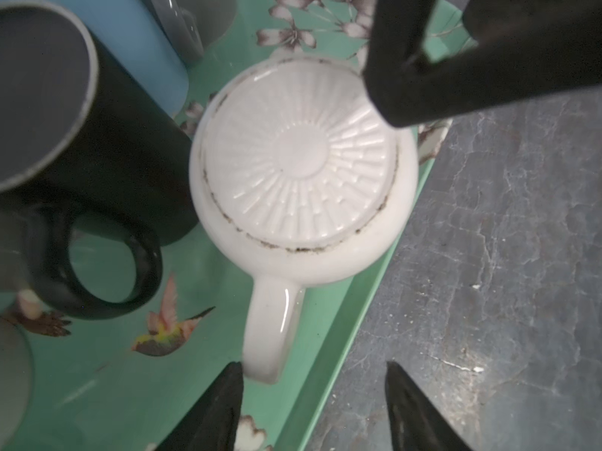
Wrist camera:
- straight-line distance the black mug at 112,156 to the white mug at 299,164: 79 millimeters
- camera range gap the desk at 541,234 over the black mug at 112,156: 60 millimeters
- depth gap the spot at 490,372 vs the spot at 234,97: 58 millimeters
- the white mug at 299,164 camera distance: 87 millimeters
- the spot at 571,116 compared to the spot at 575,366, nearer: The spot at 575,366
